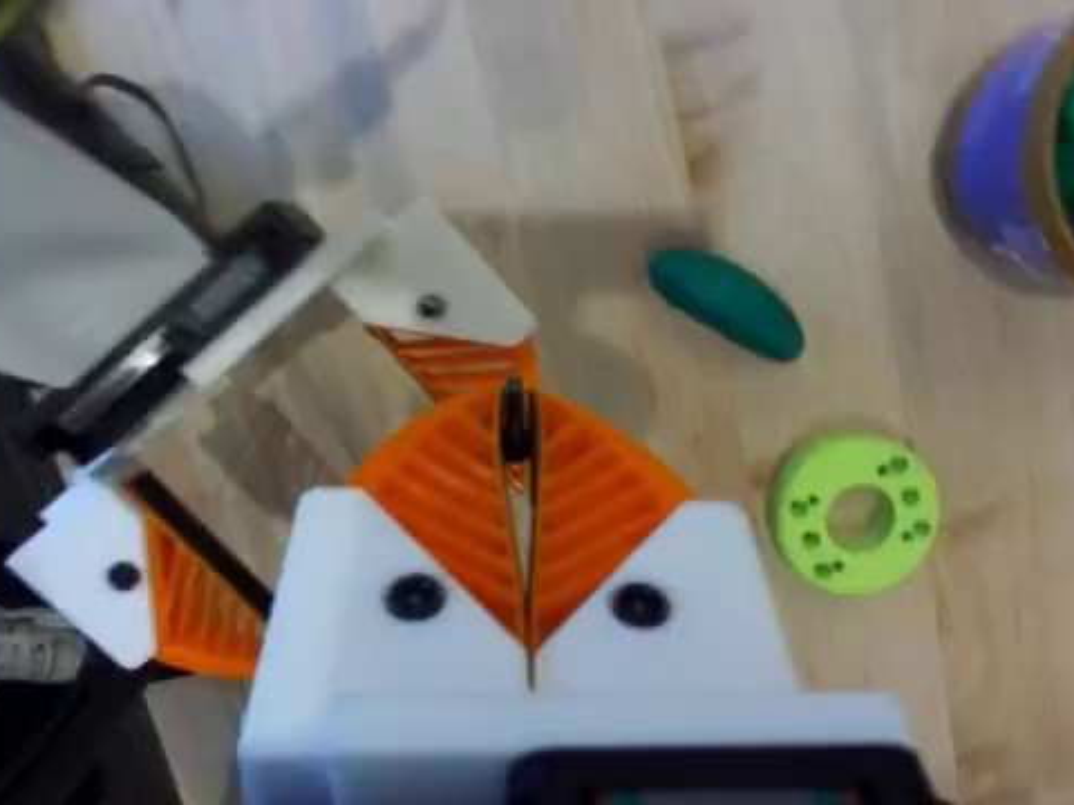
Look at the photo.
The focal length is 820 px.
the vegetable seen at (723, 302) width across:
1.4 inches
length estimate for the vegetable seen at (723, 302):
3.6 inches
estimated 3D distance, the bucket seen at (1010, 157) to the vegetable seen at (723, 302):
5.3 inches
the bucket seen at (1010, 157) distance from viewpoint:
13.8 inches
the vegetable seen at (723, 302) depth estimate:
15.8 inches
